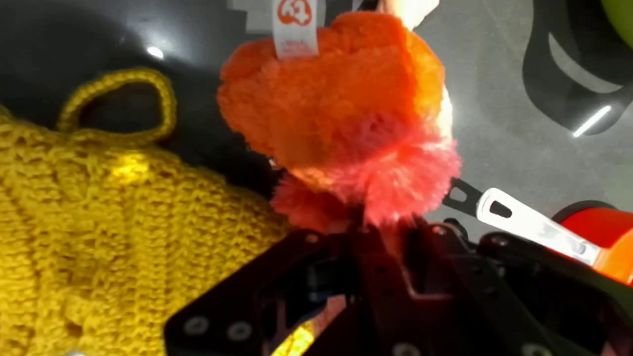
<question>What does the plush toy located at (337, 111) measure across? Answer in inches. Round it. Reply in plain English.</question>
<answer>My estimate is 3 inches.</answer>
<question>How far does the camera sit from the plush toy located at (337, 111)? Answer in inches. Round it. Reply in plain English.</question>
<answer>I'd estimate 5 inches.</answer>
